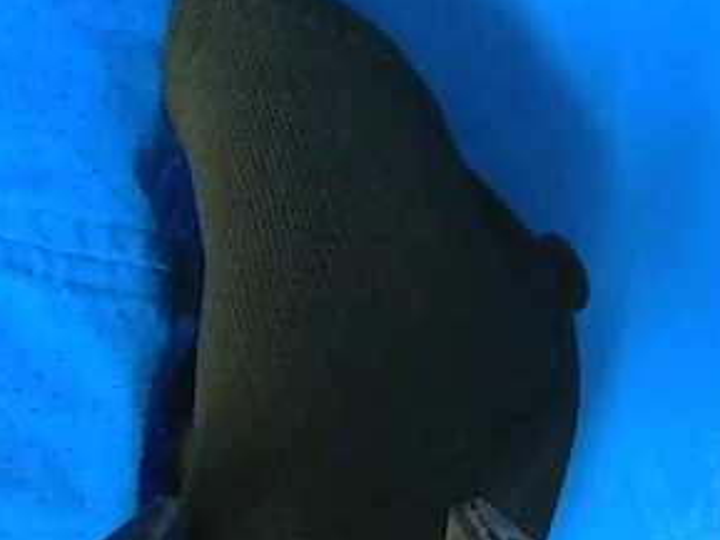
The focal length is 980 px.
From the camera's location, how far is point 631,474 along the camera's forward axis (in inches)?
8.61

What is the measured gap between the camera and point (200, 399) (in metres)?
0.160

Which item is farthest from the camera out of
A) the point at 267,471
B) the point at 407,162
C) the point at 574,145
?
the point at 574,145

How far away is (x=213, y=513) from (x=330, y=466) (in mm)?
21

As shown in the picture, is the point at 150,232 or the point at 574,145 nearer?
the point at 150,232

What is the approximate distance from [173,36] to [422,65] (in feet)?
0.229

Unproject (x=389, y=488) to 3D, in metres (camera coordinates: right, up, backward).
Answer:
(0.005, -0.037, -0.162)

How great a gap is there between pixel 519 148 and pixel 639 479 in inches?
3.10

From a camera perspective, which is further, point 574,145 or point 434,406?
point 574,145

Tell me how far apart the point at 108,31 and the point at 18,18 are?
0.61 inches

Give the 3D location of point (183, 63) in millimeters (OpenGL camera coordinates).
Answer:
(-31, 36, -175)

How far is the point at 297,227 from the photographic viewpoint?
16.7cm

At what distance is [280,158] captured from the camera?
0.170m

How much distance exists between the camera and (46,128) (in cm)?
17.3

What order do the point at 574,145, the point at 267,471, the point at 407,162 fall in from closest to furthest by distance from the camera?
the point at 267,471 < the point at 407,162 < the point at 574,145

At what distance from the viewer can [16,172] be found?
0.172 meters

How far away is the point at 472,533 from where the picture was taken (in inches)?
5.02

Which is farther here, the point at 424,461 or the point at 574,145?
the point at 574,145

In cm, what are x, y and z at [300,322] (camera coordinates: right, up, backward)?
(-1.0, -0.9, -16.3)

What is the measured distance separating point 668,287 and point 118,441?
0.385ft

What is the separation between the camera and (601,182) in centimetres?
21.2

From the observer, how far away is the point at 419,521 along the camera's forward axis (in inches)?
6.42

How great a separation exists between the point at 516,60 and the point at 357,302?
0.078 metres
